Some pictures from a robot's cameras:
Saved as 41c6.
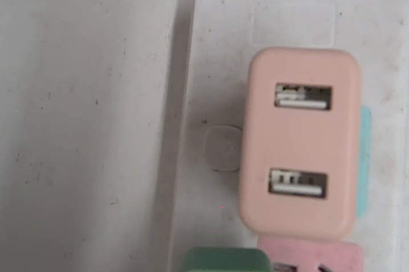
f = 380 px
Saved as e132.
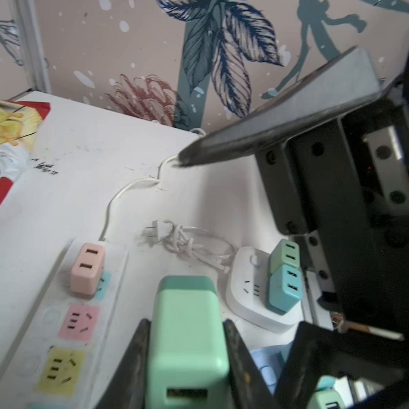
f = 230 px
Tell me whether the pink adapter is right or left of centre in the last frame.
left
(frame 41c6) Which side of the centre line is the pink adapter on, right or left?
right
